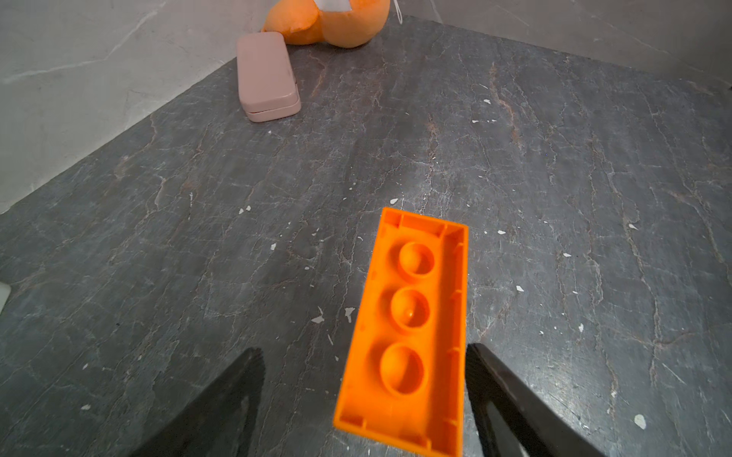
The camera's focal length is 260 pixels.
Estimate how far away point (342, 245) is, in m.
0.234
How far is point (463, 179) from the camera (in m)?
0.277
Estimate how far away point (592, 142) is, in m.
0.308
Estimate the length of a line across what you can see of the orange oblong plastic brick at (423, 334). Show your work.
Real span ≈ 3.2 cm
Edge pixels: (357, 319), (464, 344)
Span in pixels = √((464 − 357)² + (344 − 319)²) = 110 px
